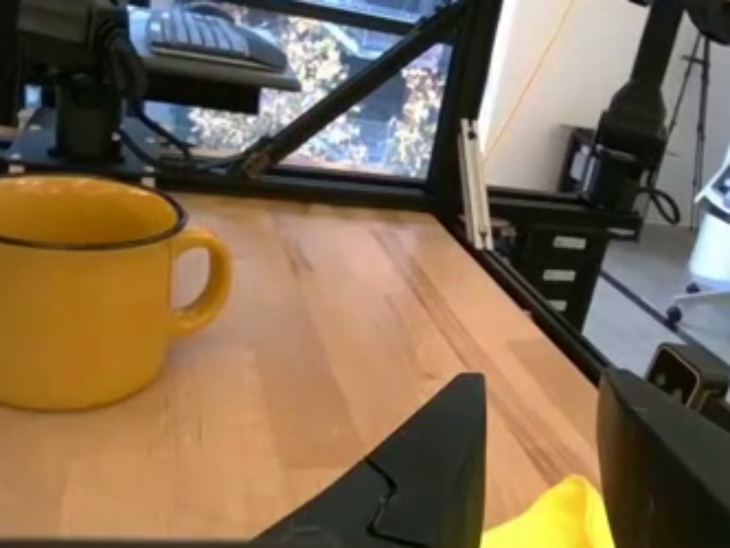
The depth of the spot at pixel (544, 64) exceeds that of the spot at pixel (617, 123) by 2.284 meters.
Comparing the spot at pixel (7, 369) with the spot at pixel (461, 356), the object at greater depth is the spot at pixel (461, 356).
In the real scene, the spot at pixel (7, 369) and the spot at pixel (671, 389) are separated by 0.374 meters, point to point.
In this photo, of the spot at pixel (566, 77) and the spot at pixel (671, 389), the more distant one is the spot at pixel (566, 77).
